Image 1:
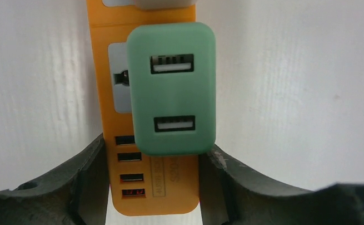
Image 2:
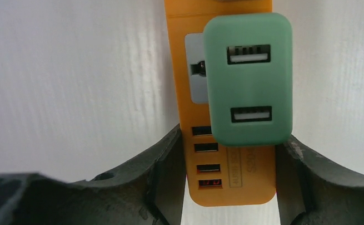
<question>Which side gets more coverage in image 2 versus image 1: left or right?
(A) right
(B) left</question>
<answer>B</answer>
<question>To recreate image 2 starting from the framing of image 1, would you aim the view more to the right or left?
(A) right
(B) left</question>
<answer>B</answer>
